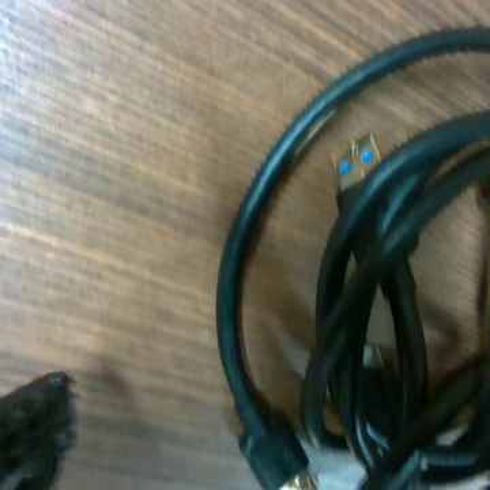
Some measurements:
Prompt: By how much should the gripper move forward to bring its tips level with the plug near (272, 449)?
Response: 0.015 m

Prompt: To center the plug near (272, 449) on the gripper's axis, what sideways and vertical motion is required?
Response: Left 0.002 m, then down 0.033 m

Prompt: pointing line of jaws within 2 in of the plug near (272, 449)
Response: Yes

